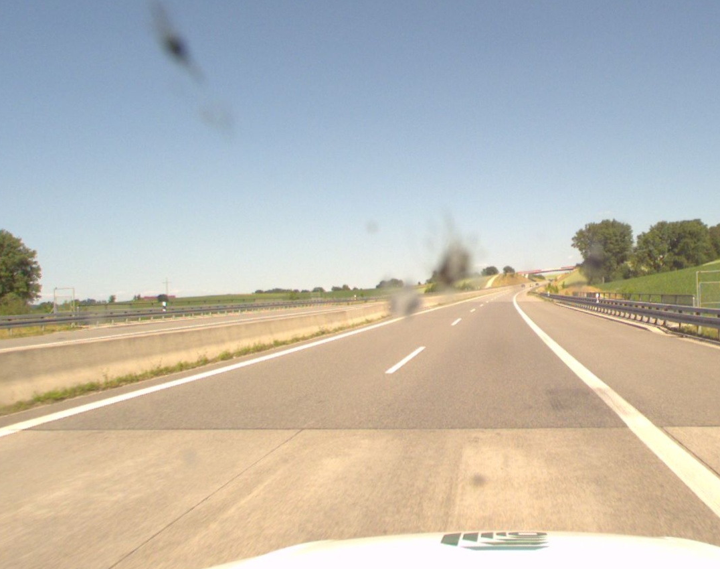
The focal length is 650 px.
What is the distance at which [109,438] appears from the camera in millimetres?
7717

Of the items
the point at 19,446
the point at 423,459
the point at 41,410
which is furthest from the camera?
the point at 41,410

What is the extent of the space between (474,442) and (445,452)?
62 centimetres

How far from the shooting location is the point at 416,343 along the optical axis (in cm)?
1974

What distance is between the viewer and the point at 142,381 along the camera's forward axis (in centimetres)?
1273

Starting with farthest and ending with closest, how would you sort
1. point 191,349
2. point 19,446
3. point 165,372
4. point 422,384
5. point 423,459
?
point 191,349 > point 165,372 > point 422,384 > point 19,446 > point 423,459

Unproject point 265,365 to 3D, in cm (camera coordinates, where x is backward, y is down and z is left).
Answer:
(-1487, 175, 192)

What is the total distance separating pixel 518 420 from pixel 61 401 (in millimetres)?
6873

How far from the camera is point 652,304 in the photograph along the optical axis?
24.9m

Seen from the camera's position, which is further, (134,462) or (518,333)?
(518,333)

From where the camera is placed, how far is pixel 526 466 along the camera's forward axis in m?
5.30

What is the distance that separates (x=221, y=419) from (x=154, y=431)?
762mm

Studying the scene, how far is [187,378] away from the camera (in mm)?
12881

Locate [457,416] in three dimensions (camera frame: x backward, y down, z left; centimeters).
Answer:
(-781, 159, -123)

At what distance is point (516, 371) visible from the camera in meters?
11.9

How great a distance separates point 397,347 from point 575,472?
535 inches

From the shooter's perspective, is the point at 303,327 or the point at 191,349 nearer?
the point at 191,349

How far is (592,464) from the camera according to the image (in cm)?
537

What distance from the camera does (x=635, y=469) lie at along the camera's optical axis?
16.8 feet

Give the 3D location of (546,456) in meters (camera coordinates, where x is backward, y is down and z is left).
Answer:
(-5.74, 1.56, -1.73)

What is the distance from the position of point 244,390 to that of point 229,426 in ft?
9.77

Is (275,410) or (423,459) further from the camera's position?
(275,410)

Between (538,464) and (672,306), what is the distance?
19239 millimetres
